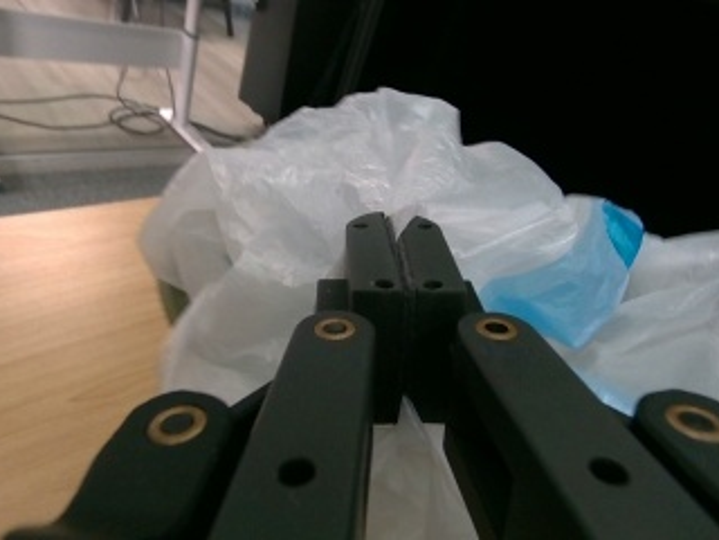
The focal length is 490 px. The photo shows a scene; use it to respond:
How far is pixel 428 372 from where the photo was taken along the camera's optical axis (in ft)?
0.30

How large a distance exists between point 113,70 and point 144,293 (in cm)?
230.0

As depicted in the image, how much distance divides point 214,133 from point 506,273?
2106 mm

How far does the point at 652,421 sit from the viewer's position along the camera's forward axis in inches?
2.28

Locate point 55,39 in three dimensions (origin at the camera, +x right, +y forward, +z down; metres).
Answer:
(-0.977, 1.541, -0.741)

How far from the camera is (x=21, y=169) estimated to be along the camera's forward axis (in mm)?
1475

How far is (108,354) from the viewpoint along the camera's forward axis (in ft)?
1.12

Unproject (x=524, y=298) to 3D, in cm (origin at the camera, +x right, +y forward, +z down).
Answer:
(5.0, 14.7, 0.8)

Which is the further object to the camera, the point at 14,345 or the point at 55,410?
the point at 14,345

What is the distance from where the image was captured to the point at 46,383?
308mm

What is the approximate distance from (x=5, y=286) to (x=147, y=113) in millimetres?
1878

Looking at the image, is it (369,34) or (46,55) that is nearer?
(369,34)

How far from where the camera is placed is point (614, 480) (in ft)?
0.17

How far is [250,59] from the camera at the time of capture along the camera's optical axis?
2.01 metres

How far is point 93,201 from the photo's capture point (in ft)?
4.81

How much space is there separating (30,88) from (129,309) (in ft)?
6.54

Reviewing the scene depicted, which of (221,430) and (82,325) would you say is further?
(82,325)
